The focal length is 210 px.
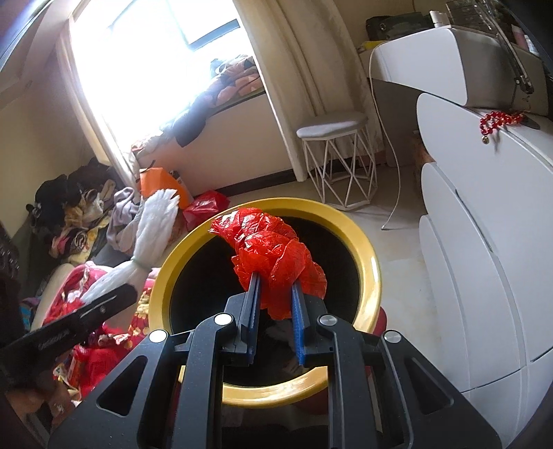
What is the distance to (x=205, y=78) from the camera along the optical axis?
3.920 feet

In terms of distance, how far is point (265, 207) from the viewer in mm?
312

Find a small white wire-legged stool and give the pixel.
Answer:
(335, 155)

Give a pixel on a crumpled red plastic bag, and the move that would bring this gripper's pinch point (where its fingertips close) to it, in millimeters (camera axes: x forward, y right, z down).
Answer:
(276,262), offset (-13, 0, -17)

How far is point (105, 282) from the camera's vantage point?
0.427ft

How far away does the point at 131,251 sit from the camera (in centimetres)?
131.5

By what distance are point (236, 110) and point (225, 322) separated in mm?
1373

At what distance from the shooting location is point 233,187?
63.36 inches

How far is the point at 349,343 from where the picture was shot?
0.211 ft

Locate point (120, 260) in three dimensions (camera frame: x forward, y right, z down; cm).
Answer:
(142.5, -130.6, 28.6)

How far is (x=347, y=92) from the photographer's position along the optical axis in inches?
36.06

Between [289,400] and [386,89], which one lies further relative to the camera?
[386,89]

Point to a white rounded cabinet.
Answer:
(484, 241)

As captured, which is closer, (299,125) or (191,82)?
(299,125)

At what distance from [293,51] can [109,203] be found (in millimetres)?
1802

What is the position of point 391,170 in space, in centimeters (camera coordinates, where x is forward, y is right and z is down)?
(114.4, 72.4, -35.2)

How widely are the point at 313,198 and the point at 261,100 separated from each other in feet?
2.238

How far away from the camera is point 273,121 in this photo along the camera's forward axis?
3.949ft

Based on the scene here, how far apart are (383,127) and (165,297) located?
1.246 meters
